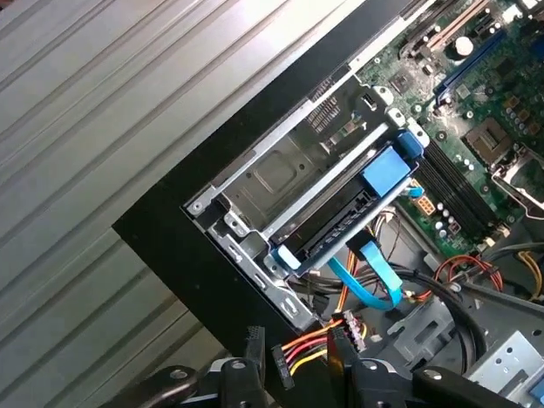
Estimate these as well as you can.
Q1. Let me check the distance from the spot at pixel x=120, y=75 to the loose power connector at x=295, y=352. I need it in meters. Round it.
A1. roughly 0.33 m

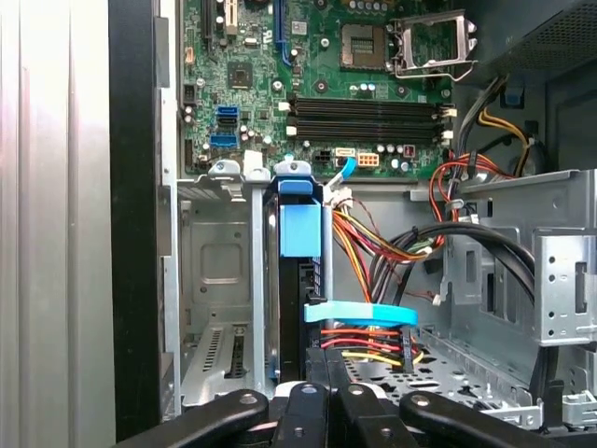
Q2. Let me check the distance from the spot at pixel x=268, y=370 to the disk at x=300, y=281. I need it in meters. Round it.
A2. roughly 0.05 m

